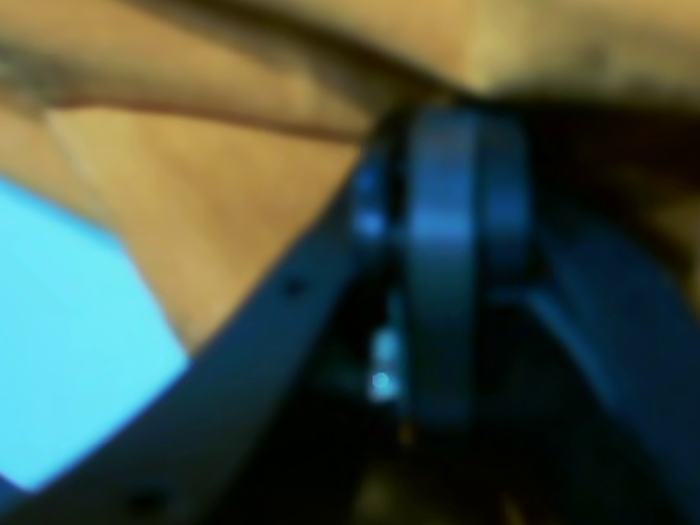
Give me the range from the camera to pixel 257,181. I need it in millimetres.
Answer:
124
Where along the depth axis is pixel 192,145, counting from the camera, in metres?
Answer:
0.128
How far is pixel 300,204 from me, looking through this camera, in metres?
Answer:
0.122
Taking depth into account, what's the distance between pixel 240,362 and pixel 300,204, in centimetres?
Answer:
5.0
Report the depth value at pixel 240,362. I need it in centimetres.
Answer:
7.5
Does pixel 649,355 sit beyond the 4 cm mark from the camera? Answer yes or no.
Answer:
Yes
